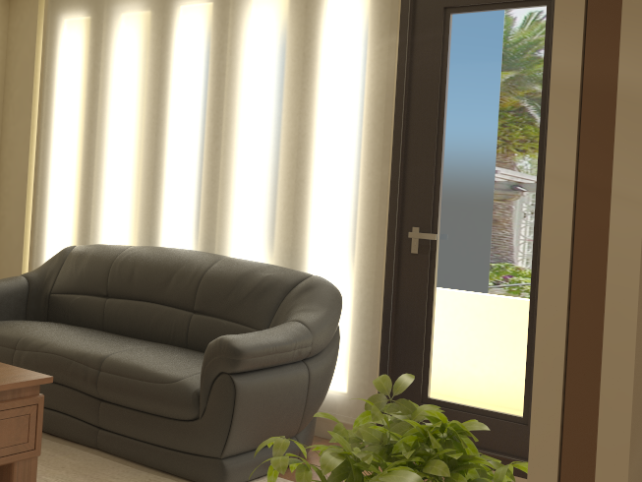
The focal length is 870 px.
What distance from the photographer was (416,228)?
172 inches

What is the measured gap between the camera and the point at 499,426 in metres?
4.13

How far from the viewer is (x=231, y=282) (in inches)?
177

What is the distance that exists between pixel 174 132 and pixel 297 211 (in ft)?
3.47

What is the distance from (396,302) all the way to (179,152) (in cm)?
170

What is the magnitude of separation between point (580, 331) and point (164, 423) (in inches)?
124

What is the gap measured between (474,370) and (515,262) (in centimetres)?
56

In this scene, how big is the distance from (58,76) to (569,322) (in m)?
5.47

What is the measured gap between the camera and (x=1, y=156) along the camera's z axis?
6.29 meters

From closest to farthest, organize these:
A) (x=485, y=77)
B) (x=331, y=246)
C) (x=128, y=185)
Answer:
(x=485, y=77), (x=331, y=246), (x=128, y=185)

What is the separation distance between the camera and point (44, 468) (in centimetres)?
385

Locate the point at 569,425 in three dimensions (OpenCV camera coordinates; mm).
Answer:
(276, 204, 993)

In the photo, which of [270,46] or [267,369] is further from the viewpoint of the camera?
[270,46]

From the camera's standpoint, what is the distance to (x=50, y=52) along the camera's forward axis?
5.95m

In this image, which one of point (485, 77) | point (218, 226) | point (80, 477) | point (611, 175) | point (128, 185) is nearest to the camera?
point (611, 175)

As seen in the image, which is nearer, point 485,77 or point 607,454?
point 607,454

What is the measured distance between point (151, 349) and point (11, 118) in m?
2.81

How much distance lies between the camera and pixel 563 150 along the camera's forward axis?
3.26 feet

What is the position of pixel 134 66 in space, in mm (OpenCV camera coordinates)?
(-1191, -1112, 5469)

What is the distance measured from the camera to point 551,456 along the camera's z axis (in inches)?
39.6

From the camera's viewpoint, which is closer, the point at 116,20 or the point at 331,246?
the point at 331,246

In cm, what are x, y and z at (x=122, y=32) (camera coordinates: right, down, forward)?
(-128, -134, 553)

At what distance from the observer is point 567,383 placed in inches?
39.1
